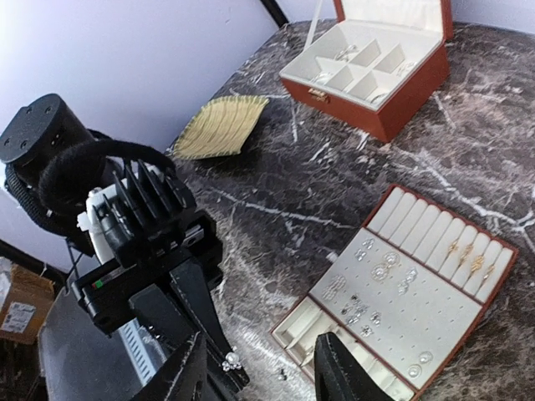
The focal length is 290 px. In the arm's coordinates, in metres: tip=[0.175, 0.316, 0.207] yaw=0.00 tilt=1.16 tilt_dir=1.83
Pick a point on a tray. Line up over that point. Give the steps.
Tray: pixel (451, 313)
Going straight down, the gripper lands at: (368, 362)
Offset right in the image ~ 0.084 m
Offset up in the image ~ 0.024 m
Image right, in the arm's axes = (cos(yaw), sin(yaw)) = (cos(0.00), sin(0.00)) = (1.000, 0.000)
Image up, in the arm's axes = (-sin(yaw), cos(yaw)) = (0.000, 1.000)
Move = offset right * image right + offset up * image up = 0.084 * (1.000, 0.000) + 0.024 * (0.000, 1.000) = (0.084, 0.024) m
Target = tip + move = (0.175, 0.316) + (0.084, 0.024) = (0.259, 0.340) m
Length of the move = sqrt(0.084**2 + 0.024**2) = 0.087 m
Already lined up (within 0.02 m)? 0.087 >= 0.02, so no
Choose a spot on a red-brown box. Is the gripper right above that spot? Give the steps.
Red-brown box: pixel (410, 95)
Going straight down, the gripper lands at: (368, 362)
Offset right in the image ~ 0.130 m
Offset up in the image ~ 0.287 m
Image right, in the arm's axes = (cos(yaw), sin(yaw)) = (cos(0.00), sin(0.00)) = (1.000, 0.000)
Image up, in the arm's axes = (-sin(yaw), cos(yaw)) = (0.000, 1.000)
Move = offset right * image right + offset up * image up = 0.130 * (1.000, 0.000) + 0.287 * (0.000, 1.000) = (0.130, 0.287) m
Target = tip + move = (0.175, 0.316) + (0.130, 0.287) = (0.305, 0.603) m
Length of the move = sqrt(0.130**2 + 0.287**2) = 0.315 m
Lined up (within 0.02 m)? 0.315 >= 0.02, so no
